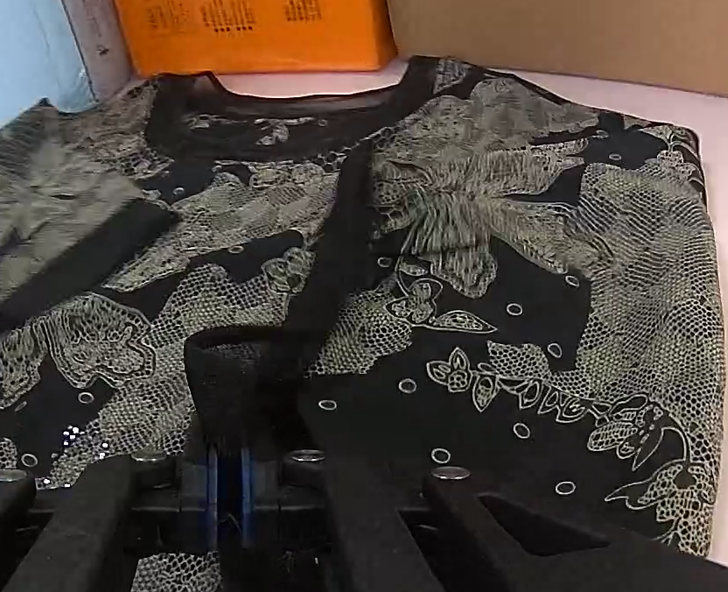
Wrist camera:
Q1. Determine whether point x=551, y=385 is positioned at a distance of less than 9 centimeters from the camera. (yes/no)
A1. no

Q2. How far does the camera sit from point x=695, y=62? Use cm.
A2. 28.5

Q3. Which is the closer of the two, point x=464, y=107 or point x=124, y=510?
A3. point x=124, y=510

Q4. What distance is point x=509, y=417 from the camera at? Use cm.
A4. 15.5

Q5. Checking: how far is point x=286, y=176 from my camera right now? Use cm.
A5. 29.2

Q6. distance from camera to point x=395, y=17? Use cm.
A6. 34.7

